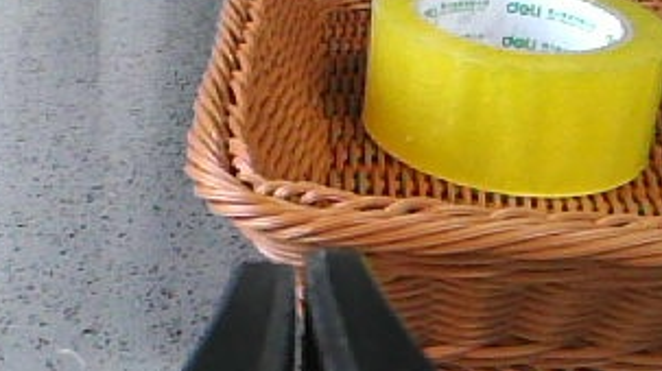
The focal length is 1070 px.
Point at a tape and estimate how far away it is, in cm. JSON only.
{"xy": [516, 81], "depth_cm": 35.4}
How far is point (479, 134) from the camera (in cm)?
36.7
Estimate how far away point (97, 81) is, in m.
0.475
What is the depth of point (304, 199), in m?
0.254
